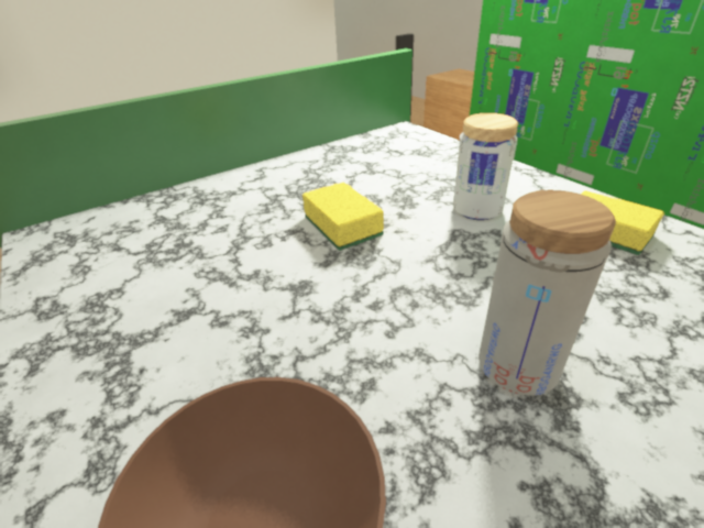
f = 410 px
point-to-point distance the sponge at column 343, row 215–the jar at column 484, row 165: 18 centimetres
the jar at column 484, row 165 z distance from camera: 50 centimetres
the sponge at column 343, row 215 depth estimate: 50 centimetres
distance between the spot at column 224, row 459 and the spot at column 628, row 254: 47 centimetres
the spot at column 224, row 459 camera distance: 29 centimetres
spatial distance the spot at column 272, row 394 to the spot at column 344, row 193: 32 centimetres
